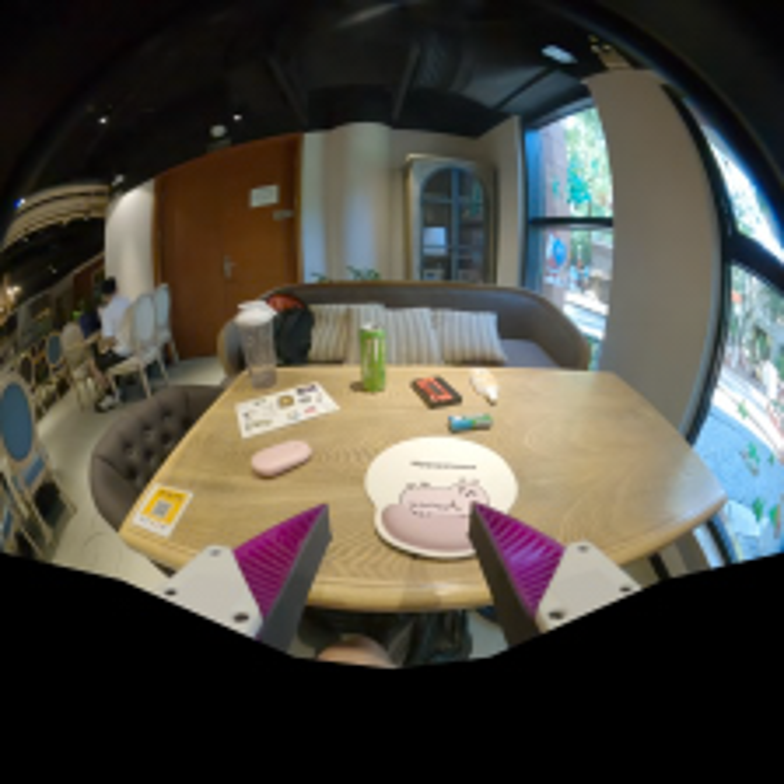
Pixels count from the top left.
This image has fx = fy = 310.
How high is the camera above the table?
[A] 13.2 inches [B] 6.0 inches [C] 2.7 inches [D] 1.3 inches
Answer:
A
